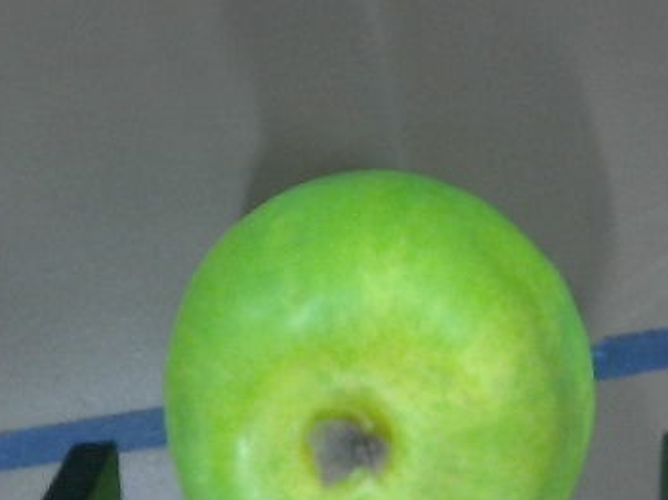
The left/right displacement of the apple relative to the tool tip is 2 mm left.
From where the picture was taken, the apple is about 142 mm away.
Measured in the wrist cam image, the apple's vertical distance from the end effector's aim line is 21 mm up.
